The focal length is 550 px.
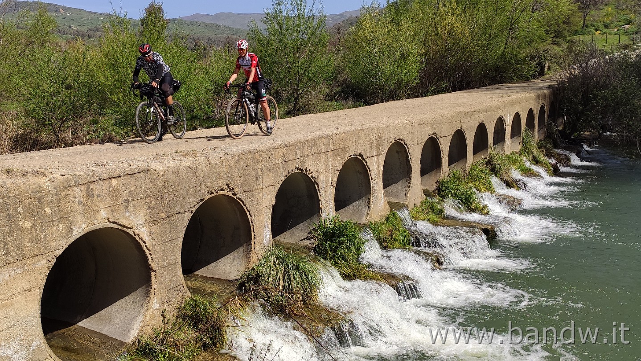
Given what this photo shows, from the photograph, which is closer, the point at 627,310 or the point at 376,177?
the point at 627,310

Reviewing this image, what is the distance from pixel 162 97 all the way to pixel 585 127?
68.3ft

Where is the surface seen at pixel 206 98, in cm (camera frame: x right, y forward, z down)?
(-405, 1950, -291)

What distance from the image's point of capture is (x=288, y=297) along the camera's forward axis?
8.73 meters

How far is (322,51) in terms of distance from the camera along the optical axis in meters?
23.7

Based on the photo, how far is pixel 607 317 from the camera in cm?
961

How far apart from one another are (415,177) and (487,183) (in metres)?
4.05

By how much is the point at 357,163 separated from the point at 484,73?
19.6 m

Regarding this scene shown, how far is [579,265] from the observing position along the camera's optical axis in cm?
1204

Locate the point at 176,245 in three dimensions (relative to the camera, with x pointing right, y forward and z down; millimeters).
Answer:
(-1981, 7562, 891)

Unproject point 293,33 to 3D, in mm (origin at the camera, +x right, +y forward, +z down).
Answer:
(-1106, 22219, -5927)

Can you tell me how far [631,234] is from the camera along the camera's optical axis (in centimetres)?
1405

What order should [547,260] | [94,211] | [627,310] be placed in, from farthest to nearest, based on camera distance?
1. [547,260]
2. [627,310]
3. [94,211]

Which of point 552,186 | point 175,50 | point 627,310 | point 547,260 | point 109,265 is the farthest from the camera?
point 552,186

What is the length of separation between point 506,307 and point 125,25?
1254 centimetres

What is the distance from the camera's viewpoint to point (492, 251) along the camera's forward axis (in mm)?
12891

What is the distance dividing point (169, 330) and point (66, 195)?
240 cm

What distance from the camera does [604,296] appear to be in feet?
34.4

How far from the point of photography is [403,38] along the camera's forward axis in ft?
78.5

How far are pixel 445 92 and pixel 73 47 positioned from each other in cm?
1789

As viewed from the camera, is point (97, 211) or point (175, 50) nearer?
point (97, 211)

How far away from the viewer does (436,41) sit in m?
26.8

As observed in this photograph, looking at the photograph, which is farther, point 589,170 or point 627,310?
point 589,170
